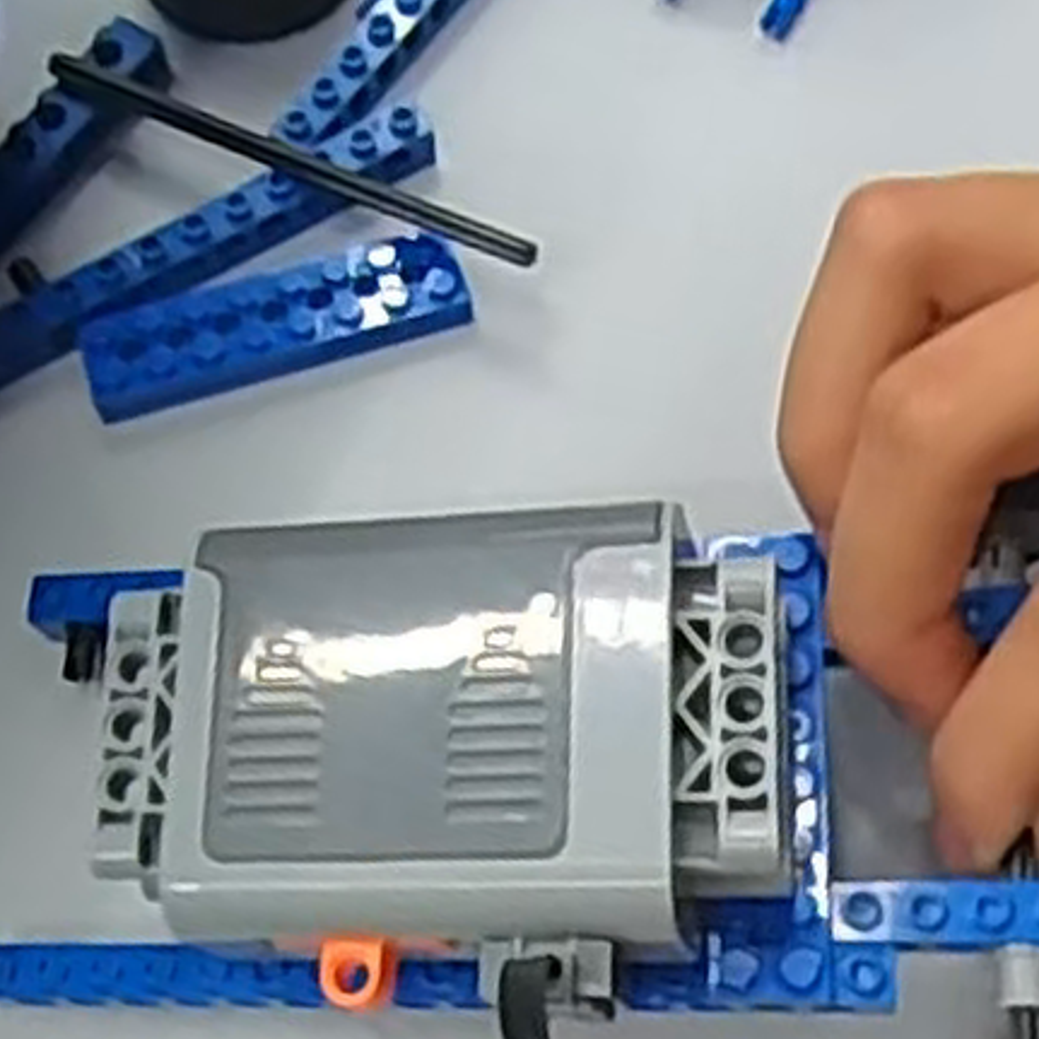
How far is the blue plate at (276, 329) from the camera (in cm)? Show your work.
Edges: (86, 377), (463, 272)
True size ≈ 6.4 cm
Size in pixels = √((463 − 86)² + (377 − 272)²) = 391 px
Focal length ≈ 1770 px
Depth = focal length × true size ÷ size in pixels = 1770 × 6.4 ÷ 391 = 29.0 cm
